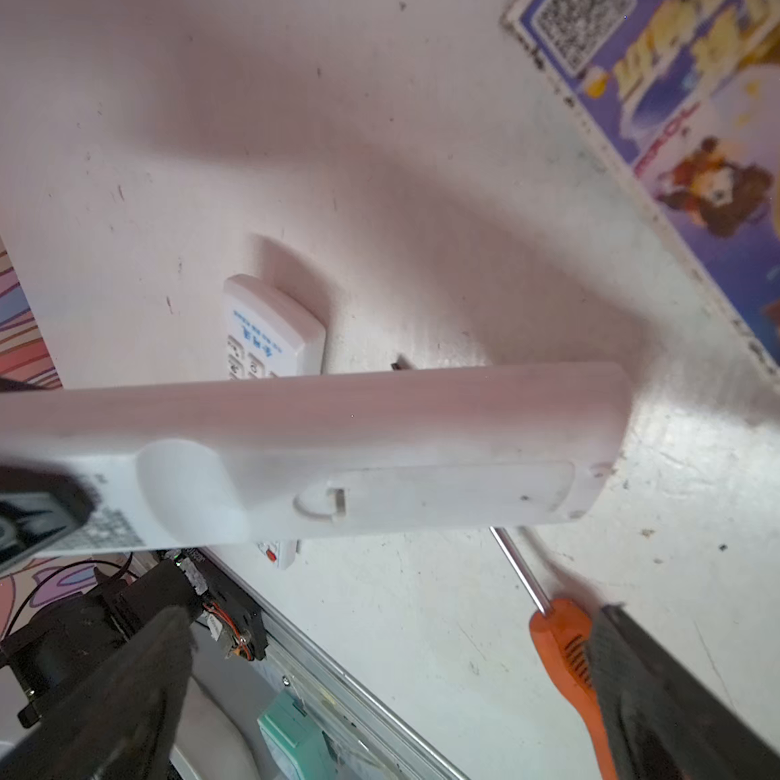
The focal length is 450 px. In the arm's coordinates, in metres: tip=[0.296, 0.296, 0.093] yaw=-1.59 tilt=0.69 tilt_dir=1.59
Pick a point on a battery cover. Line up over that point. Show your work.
Battery cover: at (441, 492)
Spot straight below the gripper: (468, 531)
Offset right in the picture: about -0.004 m
Offset up in the picture: about 0.015 m
Picture right, in the arm's axes = (cos(yaw), sin(yaw)) = (cos(-1.59), sin(-1.59)) = (-0.019, -1.000)
Picture up, in the arm's axes = (-sin(yaw), cos(yaw)) = (1.000, -0.019)
Move = offset right * picture right + offset up * picture up = -0.004 * (-0.019, -1.000) + 0.015 * (1.000, -0.019) = (0.015, 0.004) m
New position = tip + move = (0.296, 0.296) + (0.015, 0.004) = (0.311, 0.300) m
Length of the move = sqrt(0.015^2 + 0.004^2) = 0.016 m
Lined up before the move (within 0.02 m)? 0.016 < 0.02, so yes
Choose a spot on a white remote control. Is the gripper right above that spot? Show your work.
White remote control: at (259, 440)
Spot straight below the gripper: (468, 531)
Offset right in the picture: about -0.034 m
Offset up in the picture: about 0.031 m
Picture right, in the arm's axes = (cos(yaw), sin(yaw)) = (cos(-1.59), sin(-1.59)) = (-0.019, -1.000)
Picture up, in the arm's axes = (-sin(yaw), cos(yaw)) = (1.000, -0.019)
Move = offset right * picture right + offset up * picture up = -0.034 * (-0.019, -1.000) + 0.031 * (1.000, -0.019) = (0.032, 0.033) m
New position = tip + move = (0.296, 0.296) + (0.032, 0.033) = (0.328, 0.329) m
Length of the move = sqrt(0.032^2 + 0.033^2) = 0.046 m
Lined up (within 0.02 m)? 0.046 >= 0.02, so no
